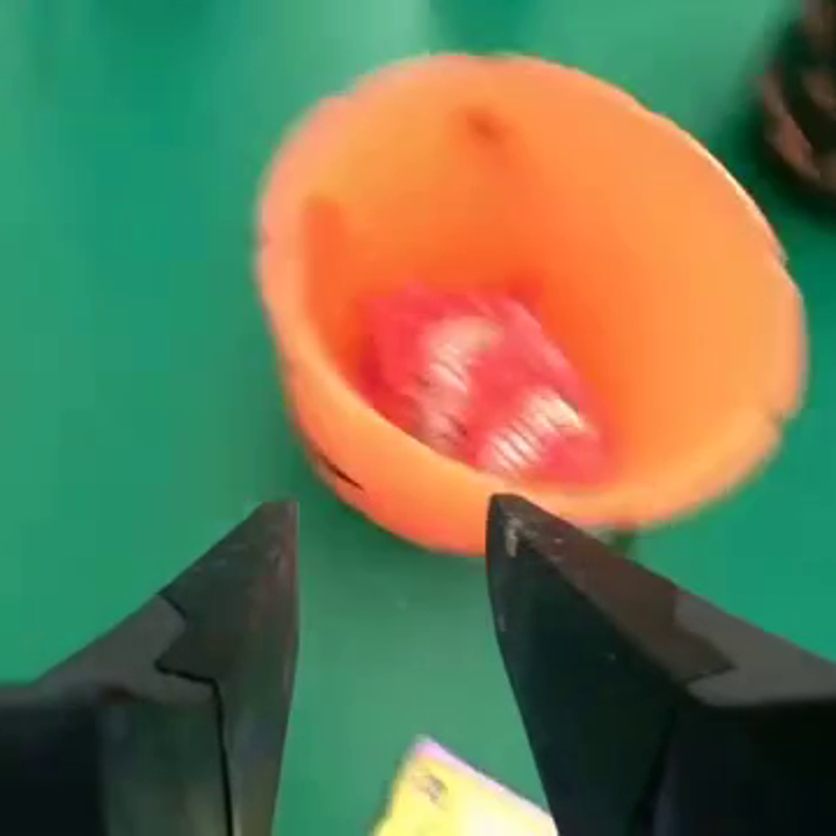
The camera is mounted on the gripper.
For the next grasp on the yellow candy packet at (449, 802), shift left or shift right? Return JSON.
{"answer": "right"}

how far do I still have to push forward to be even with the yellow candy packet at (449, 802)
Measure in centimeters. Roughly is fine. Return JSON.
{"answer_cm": 13}

